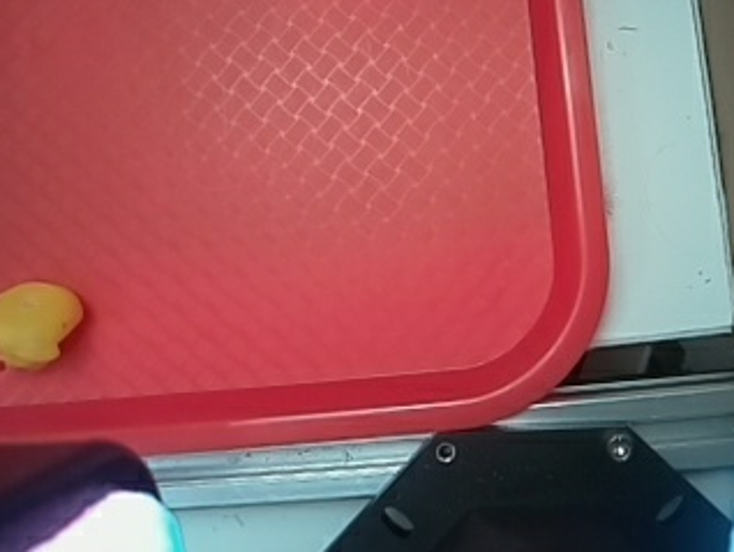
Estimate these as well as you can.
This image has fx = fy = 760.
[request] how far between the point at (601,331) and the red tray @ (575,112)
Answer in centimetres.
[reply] 8.1 centimetres
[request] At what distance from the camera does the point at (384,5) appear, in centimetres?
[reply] 28.1 centimetres
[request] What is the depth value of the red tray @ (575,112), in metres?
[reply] 0.260 metres
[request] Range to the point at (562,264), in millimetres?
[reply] 273 millimetres
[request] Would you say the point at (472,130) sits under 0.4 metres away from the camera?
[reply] yes
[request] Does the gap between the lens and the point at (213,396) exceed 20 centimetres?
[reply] yes
